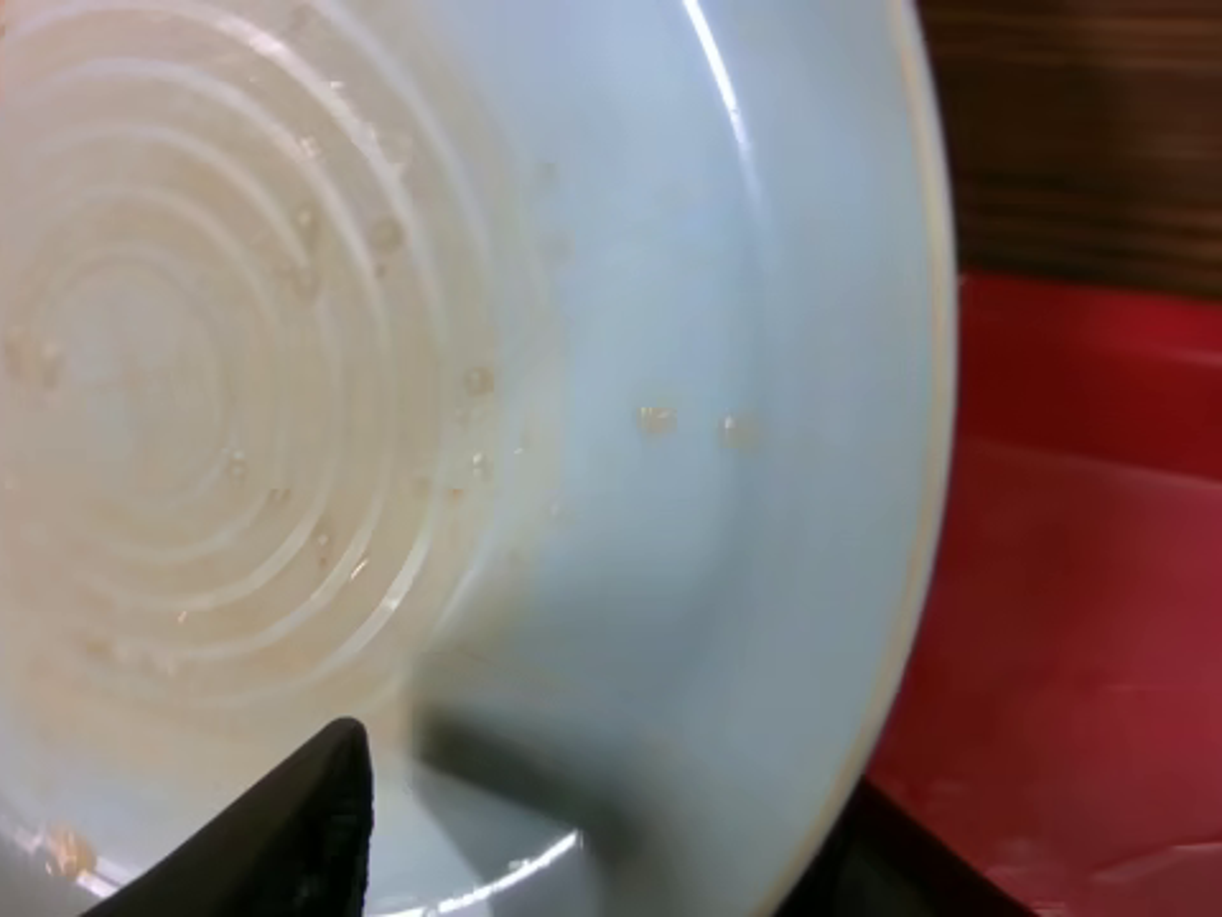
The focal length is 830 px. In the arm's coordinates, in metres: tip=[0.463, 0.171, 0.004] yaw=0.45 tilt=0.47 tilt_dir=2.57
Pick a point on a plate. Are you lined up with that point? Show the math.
Plate: pixel (398, 383)
Going straight down, the gripper lands at: (572, 749)
Gap right in the picture ≈ -0.023 m
Gap up in the picture ≈ 0.043 m
Picture right, in the arm's axes = (cos(yaw), sin(yaw)) = (cos(0.45), sin(0.45)) = (0.900, 0.435)
Picture up, in the arm's axes = (-sin(yaw), cos(yaw)) = (-0.435, 0.900)
Move = gap right × picture right + gap up × picture up = -0.023 × (0.900, 0.435) + 0.043 × (-0.435, 0.900) = (-0.039, 0.029) m
Target = tip + move = (0.463, 0.171) + (-0.039, 0.029) = (0.424, 0.200) m
Length of the move = √((-0.039)² + 0.029²) = 0.049 m
Lined up (within 0.02 m)? 0.049 ≥ 0.02, so no
